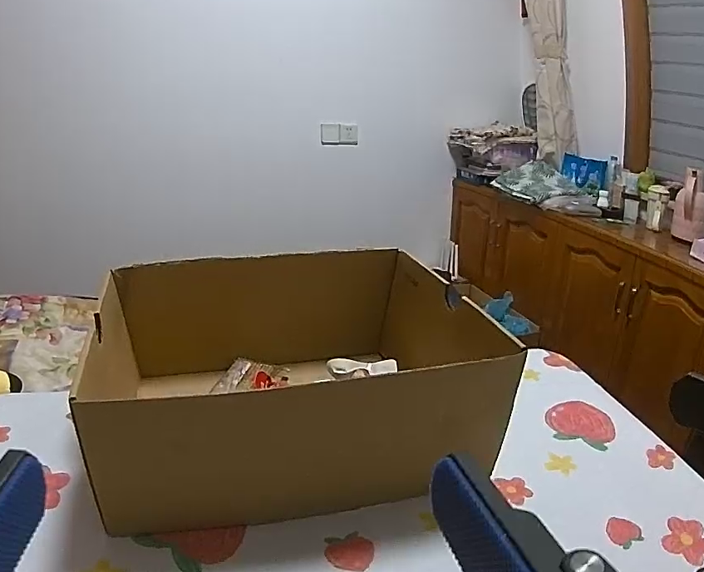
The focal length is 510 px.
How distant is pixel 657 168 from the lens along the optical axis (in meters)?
1.710

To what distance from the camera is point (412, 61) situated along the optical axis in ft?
6.960

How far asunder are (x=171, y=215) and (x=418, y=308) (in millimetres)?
1732

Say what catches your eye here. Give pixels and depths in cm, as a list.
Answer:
- open cardboard box (295, 461): 31.0 cm
- wooden cabinet (619, 278): 145.1 cm

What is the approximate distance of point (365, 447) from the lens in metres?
0.324

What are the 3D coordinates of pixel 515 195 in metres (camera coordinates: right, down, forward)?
(0.638, -0.343, 1.877)

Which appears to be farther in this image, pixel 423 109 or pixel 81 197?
pixel 423 109

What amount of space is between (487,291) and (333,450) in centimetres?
197.6

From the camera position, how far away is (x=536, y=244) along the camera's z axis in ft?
6.050

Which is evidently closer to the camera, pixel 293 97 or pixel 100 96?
pixel 100 96

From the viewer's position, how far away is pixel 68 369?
0.991m

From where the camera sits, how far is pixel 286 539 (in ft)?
1.052

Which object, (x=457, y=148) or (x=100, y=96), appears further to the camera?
(x=457, y=148)

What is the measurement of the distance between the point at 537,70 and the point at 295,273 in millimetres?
1946

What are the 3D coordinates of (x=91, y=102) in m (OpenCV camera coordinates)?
(-0.989, -0.745, 1.729)

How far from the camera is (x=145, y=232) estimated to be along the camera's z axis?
198.6 centimetres

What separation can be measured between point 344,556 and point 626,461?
28.4 centimetres

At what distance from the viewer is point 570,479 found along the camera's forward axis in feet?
1.290
